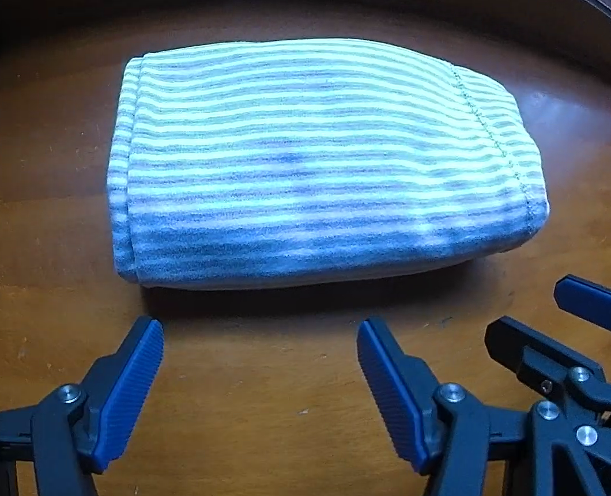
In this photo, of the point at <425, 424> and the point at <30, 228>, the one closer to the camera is the point at <425, 424>.
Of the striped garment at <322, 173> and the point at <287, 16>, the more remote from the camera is the point at <287, 16>.
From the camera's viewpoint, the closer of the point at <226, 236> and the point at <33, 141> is the point at <226, 236>.
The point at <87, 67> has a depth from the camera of 19.3 cm.
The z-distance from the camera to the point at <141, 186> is 11.9 cm.
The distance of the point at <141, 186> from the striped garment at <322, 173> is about 6.9 cm.
